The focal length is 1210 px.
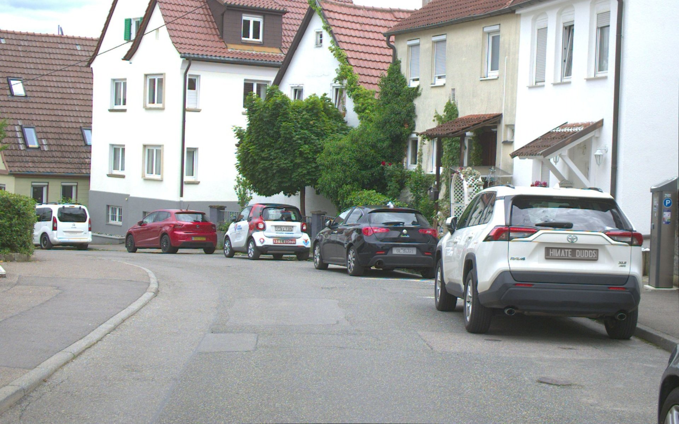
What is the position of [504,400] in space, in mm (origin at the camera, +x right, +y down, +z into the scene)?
(1249, 1433, 9040)

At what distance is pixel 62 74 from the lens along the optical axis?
60.2m

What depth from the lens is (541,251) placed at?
12.6m

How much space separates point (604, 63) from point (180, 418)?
730 inches

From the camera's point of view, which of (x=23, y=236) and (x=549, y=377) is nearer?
(x=549, y=377)

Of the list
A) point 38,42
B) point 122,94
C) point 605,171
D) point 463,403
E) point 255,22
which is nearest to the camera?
point 463,403

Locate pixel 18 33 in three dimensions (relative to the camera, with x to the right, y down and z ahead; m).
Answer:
(-15.78, -8.57, 60.06)

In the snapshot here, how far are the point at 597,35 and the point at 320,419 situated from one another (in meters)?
18.5

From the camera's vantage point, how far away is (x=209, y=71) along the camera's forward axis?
4783 centimetres

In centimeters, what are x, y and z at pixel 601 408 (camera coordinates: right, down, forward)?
(196, 148, 898)

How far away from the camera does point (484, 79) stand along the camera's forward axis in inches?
1224

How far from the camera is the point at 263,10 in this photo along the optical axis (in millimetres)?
49664

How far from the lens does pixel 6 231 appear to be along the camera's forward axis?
22193 mm

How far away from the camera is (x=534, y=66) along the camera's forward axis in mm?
28673

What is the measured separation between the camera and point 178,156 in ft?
158

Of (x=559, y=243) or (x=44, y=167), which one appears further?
(x=44, y=167)

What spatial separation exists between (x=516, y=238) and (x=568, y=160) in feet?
45.2

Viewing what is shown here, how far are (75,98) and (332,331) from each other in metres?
48.7

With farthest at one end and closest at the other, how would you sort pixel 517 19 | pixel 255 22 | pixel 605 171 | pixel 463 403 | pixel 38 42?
pixel 38 42, pixel 255 22, pixel 517 19, pixel 605 171, pixel 463 403

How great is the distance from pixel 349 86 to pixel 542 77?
13.1m

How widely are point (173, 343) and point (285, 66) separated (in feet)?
126

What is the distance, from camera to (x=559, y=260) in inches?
498

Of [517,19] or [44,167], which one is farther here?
[44,167]
